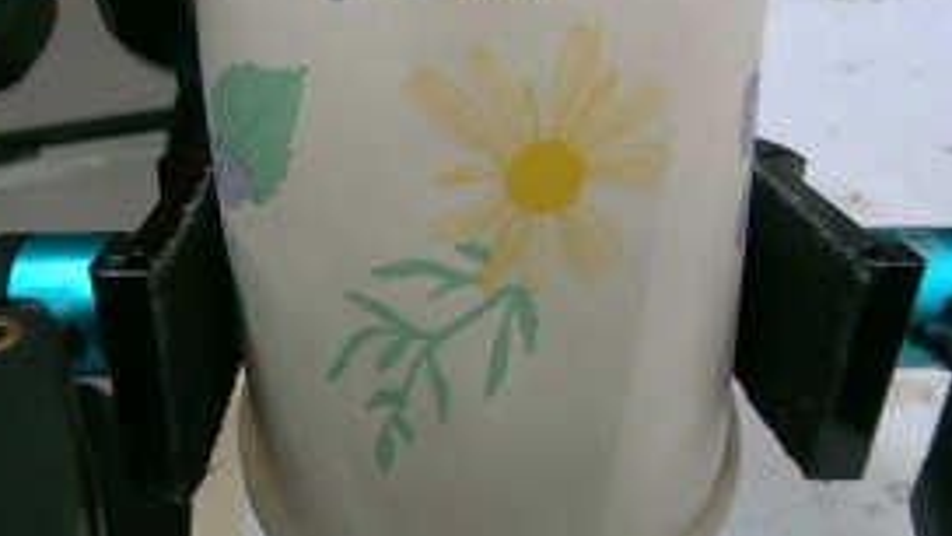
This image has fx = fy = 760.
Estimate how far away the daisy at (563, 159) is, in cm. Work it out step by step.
True size ~ 2.0 cm
Opposite edges: (442, 182), (656, 143)
Size in pixels = sqrt((656 - 442)**2 + (182 - 143)**2) = 218 px
Depth = focal length * true size / size in pixels = 760 * 2.0 / 218 = 7.0 cm
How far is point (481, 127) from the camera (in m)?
0.07
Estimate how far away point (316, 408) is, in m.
0.08
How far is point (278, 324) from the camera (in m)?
0.08
